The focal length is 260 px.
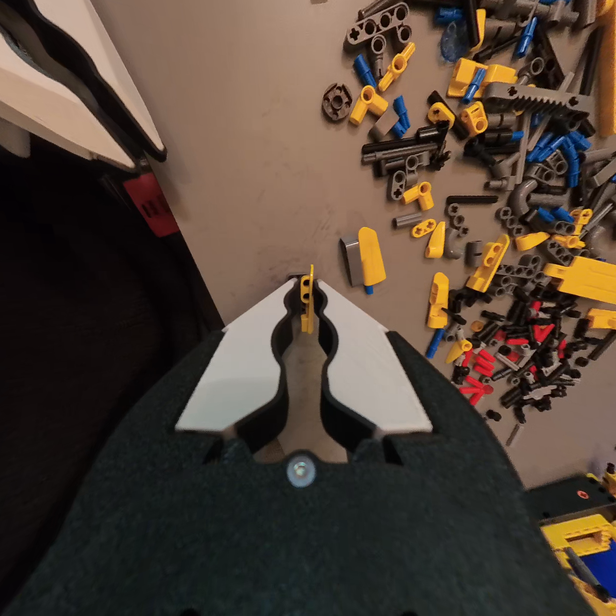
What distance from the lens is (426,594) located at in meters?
0.038

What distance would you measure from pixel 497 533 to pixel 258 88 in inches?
7.44

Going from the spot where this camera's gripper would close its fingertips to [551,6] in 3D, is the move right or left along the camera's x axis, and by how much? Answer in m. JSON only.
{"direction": "right", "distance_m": 0.121}

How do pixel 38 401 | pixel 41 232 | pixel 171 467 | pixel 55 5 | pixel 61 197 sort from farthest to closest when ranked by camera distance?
pixel 61 197 → pixel 41 232 → pixel 38 401 → pixel 55 5 → pixel 171 467

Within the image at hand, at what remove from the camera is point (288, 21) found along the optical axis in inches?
5.03

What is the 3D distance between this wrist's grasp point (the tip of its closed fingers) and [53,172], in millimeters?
236

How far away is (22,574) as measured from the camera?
14.1 cm

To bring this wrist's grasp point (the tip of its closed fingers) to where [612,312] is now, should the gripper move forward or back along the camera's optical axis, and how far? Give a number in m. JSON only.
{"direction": "forward", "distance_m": 0.041}

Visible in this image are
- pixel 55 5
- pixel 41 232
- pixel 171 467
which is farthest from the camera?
pixel 41 232

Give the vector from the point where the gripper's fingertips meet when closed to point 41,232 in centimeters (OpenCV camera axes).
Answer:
(-18.9, -3.9, 3.0)

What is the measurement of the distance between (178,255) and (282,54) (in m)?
0.203

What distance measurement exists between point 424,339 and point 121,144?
20.5 cm

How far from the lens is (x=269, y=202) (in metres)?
0.154

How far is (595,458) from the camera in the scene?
0.824 feet

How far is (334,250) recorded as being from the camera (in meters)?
0.166

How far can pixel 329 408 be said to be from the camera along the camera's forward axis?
73mm

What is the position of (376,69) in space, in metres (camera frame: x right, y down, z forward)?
(0.035, -0.122, 0.132)

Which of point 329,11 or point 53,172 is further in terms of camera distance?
point 53,172

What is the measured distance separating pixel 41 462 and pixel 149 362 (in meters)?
0.086

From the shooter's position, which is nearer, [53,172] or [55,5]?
[55,5]

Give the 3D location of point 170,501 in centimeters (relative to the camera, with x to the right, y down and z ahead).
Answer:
(-2.5, 3.6, 4.8)

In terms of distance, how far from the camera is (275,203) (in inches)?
6.08

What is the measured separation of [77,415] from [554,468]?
0.407 meters

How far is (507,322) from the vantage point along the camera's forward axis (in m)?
0.194

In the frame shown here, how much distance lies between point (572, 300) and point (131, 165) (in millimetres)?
280

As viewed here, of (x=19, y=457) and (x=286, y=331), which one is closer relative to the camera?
(x=286, y=331)

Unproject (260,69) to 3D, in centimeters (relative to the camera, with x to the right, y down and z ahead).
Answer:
(-2.4, -12.3, 13.3)
